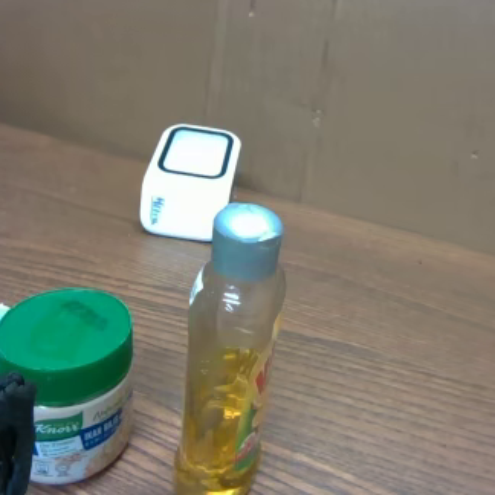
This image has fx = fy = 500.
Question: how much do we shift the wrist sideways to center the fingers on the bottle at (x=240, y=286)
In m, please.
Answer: left by 0.024m

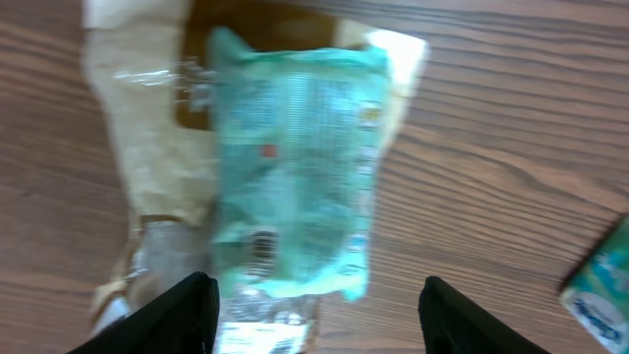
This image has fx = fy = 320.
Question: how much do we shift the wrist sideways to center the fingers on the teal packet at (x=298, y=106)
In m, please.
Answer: left by 0.006m

